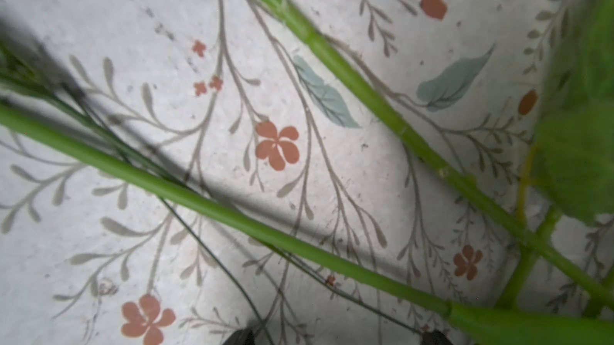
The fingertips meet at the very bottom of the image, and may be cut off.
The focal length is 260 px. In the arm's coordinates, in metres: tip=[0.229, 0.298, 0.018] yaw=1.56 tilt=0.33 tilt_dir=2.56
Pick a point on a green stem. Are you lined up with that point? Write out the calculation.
Green stem: pixel (482, 203)
Where the gripper would land: (338, 328)
Offset right in the picture ≈ 0.051 m
Offset up in the picture ≈ 0.048 m
Picture right, in the arm's axes = (cos(yaw), sin(yaw)) = (cos(1.56), sin(1.56)) = (0.011, 1.000)
Picture up, in the arm's axes = (-sin(yaw), cos(yaw)) = (-1.000, 0.011)
Move = offset right × picture right + offset up × picture up = 0.051 × (0.011, 1.000) + 0.048 × (-1.000, 0.011) = (-0.047, 0.052) m
Goal = tip + move = (0.229, 0.298) + (-0.047, 0.052) = (0.182, 0.350) m
Length of the move = √((-0.047)² + 0.052²) = 0.070 m
Lined up (within 0.02 m)? 0.070 ≥ 0.02, so no
